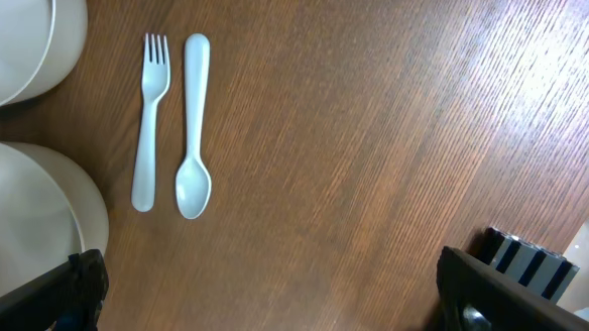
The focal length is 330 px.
<question>What horizontal-and-vertical displacement aligns the gripper with the fork at <155, 83>?</question>
<answer>Shift 9.7 cm to the left and 0.3 cm up.</answer>
<question>How far in front of the tool tip does the fork at <155, 83> sit along the tool axis, ignoring sideways offset?</question>
<answer>The fork at <155, 83>: 21.5 cm.</answer>
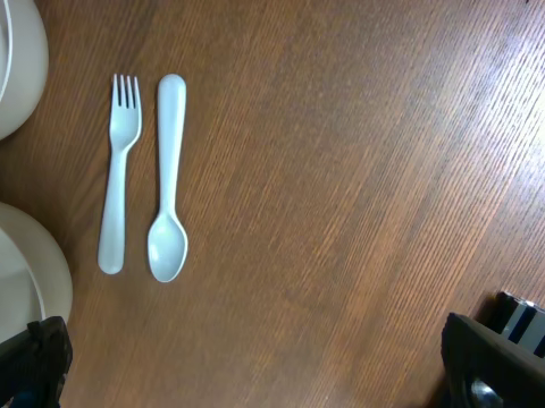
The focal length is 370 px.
<question>What horizontal-and-vertical displacement aligns the gripper with the fork at <125, 128>?</question>
<answer>Shift 9.6 cm to the left and 0.4 cm up.</answer>
<question>How far in front of the tool tip does the white spoon at <167, 236> sit along the tool axis, ignoring sideways offset?</question>
<answer>The white spoon at <167, 236>: 18.5 cm.</answer>
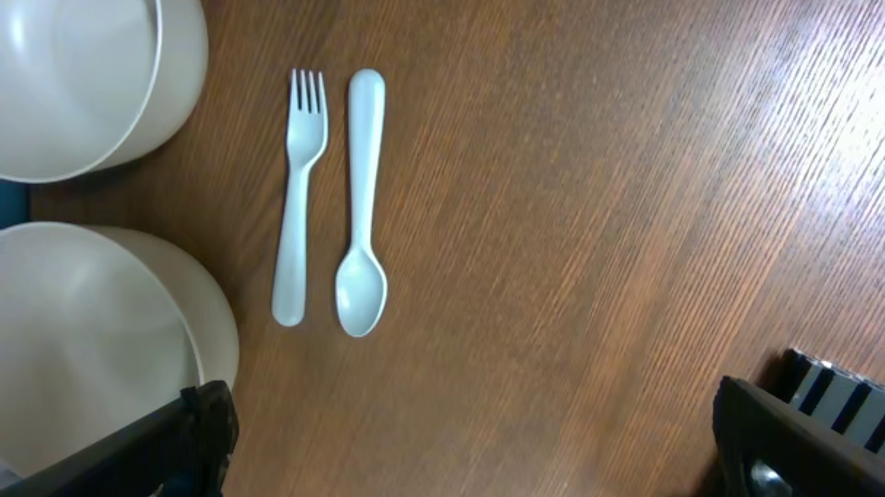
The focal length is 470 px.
<question>What horizontal-and-vertical displacement aligns the gripper with the fork at <306, 139>?</question>
<answer>Shift 9.7 cm to the left and 0.4 cm up.</answer>
<question>How far in front of the tool tip does the fork at <306, 139> sit along the tool axis, ignoring sideways offset?</question>
<answer>The fork at <306, 139>: 21.5 cm.</answer>
